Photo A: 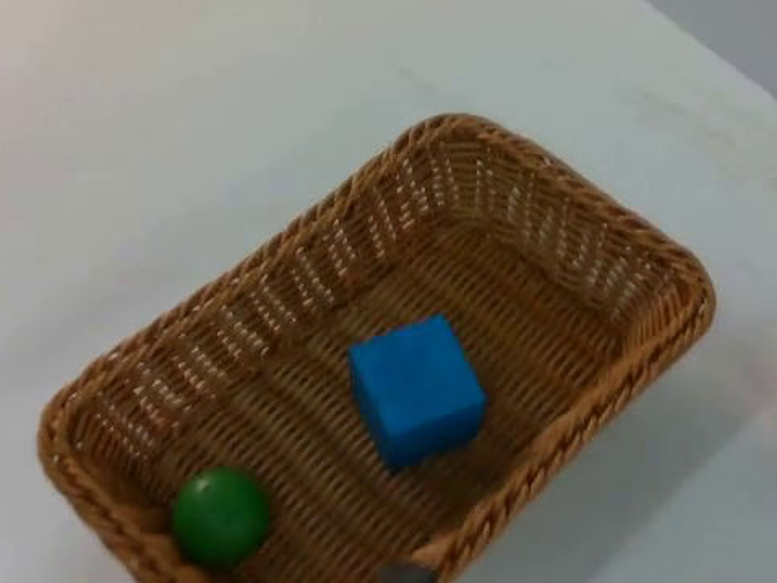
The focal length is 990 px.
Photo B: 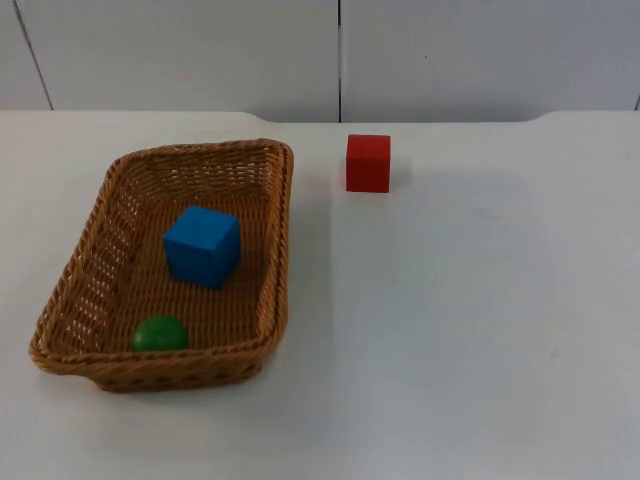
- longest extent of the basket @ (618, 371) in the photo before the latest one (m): 0.297
